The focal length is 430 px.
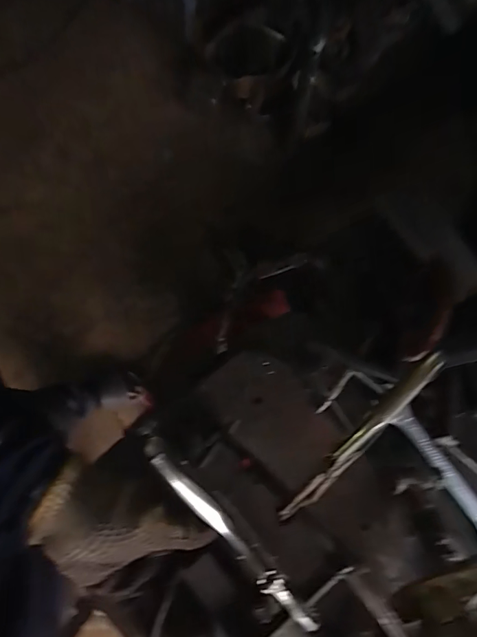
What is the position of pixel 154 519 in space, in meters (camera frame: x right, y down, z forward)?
(-0.060, 0.144, 0.312)

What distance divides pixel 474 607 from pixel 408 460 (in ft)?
0.458

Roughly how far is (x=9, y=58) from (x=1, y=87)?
0.304 ft

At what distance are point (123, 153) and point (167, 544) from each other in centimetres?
139.8

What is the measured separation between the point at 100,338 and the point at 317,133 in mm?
984

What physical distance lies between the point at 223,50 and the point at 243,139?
0.274m

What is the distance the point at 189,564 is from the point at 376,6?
70.34 inches

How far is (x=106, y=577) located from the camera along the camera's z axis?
0.334 meters

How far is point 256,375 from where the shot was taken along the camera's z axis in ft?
1.509

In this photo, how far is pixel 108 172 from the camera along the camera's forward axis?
1.453 metres

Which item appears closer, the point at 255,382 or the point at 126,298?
the point at 255,382

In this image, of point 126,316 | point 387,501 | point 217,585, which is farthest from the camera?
point 126,316

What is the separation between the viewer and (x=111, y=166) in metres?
1.459

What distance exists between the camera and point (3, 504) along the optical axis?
29.5cm

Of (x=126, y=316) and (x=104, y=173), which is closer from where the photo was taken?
(x=126, y=316)

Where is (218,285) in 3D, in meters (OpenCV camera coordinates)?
(-0.062, -0.102, 1.322)

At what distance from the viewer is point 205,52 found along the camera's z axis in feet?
4.760

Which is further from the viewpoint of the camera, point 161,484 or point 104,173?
point 104,173

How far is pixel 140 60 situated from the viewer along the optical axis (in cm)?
144.1

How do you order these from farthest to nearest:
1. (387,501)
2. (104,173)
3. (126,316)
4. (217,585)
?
(104,173) > (126,316) > (387,501) > (217,585)

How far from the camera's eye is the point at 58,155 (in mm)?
1430

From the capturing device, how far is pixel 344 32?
1.469 m

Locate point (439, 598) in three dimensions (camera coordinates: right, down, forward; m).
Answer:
(0.154, 0.213, 0.331)
